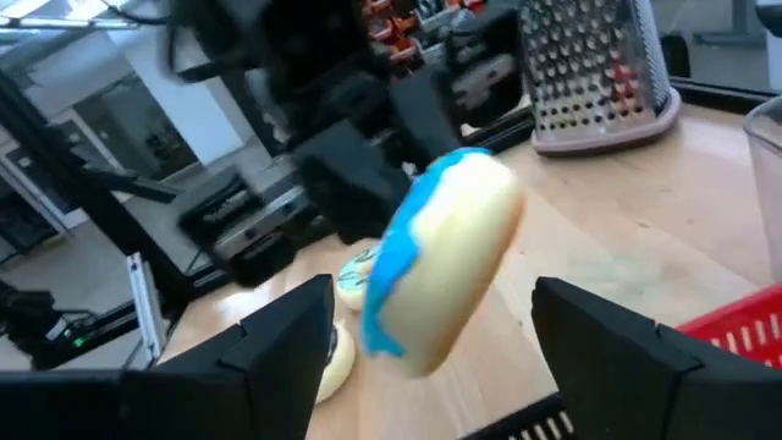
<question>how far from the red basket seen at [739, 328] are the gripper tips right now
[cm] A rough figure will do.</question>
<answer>18 cm.</answer>
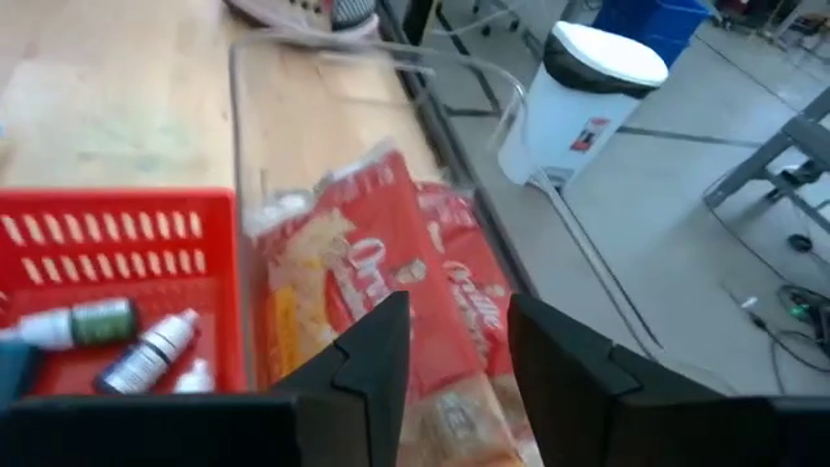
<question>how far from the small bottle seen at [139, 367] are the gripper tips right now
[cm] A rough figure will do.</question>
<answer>15 cm.</answer>
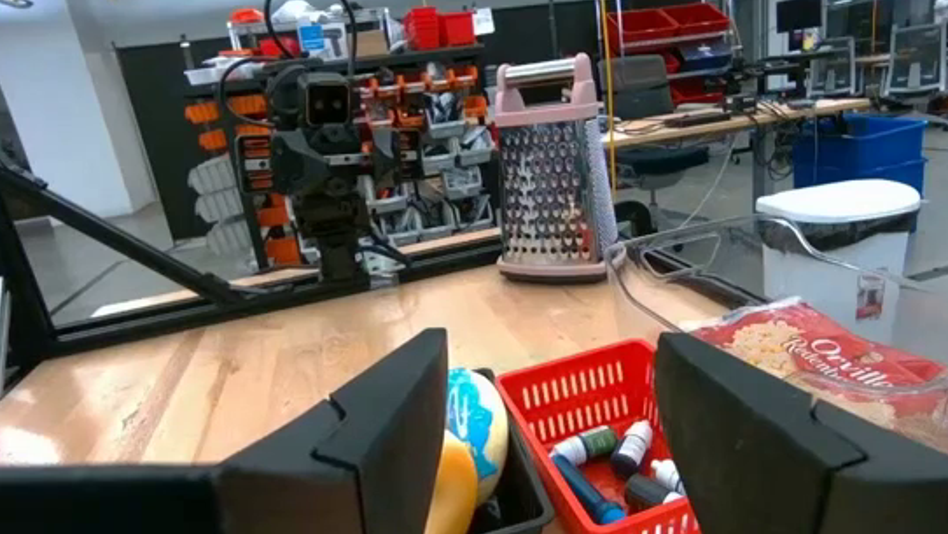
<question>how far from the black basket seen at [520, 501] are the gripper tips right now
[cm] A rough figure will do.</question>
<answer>22 cm.</answer>
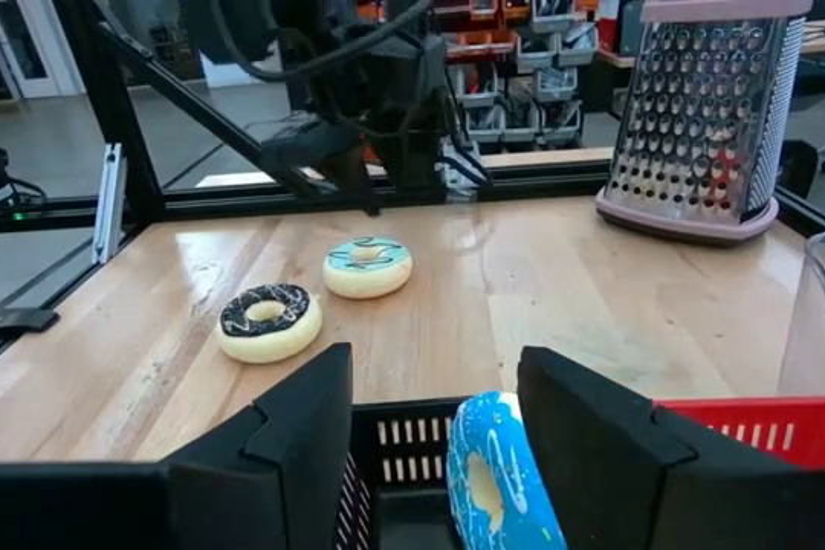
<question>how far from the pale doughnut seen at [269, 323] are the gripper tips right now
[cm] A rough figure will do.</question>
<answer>29 cm.</answer>
